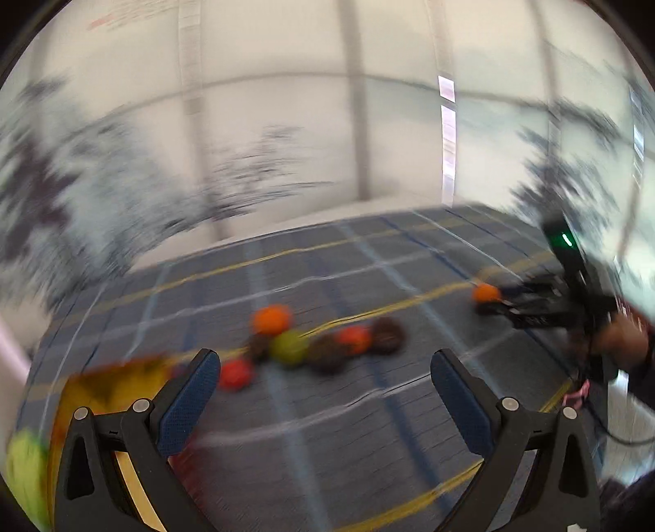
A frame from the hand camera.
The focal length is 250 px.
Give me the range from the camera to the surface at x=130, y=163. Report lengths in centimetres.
45.8 centimetres
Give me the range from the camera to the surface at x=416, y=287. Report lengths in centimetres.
34.9 centimetres
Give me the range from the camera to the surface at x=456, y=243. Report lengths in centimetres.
45.7 centimetres
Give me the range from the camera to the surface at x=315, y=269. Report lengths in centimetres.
41.8 centimetres
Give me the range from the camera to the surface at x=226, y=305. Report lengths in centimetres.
35.4 centimetres
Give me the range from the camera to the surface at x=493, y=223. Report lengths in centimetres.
53.9 centimetres
